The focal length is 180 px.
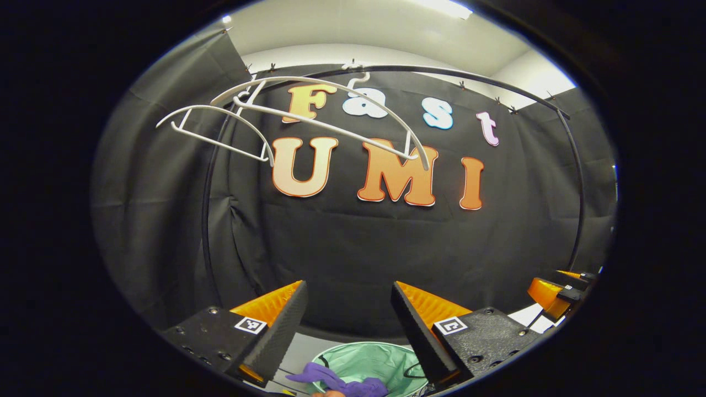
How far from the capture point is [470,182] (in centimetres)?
67.0

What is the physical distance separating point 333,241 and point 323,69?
106.4cm

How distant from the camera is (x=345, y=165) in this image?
724 mm

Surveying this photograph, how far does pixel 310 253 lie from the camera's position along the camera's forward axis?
75.0 centimetres

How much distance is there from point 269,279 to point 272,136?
84.1 cm

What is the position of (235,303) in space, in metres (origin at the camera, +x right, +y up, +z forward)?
(-0.600, -0.597, 0.604)

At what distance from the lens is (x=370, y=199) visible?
728mm

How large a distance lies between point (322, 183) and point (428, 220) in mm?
495

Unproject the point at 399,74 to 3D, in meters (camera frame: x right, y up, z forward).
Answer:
(0.264, 0.801, 0.718)

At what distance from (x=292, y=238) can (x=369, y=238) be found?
34.6 centimetres

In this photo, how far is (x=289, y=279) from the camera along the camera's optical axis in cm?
76.2

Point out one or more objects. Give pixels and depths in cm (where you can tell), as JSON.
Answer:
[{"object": "purple garment", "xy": [336, 380]}, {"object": "pale green laundry hamper", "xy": [375, 358]}, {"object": "curved black rail", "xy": [441, 71]}, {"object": "black cloth wall", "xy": [353, 231], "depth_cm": 73.5}]

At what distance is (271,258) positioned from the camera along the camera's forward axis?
30.16 inches

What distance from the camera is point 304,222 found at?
0.74 m

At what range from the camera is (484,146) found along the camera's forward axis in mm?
663
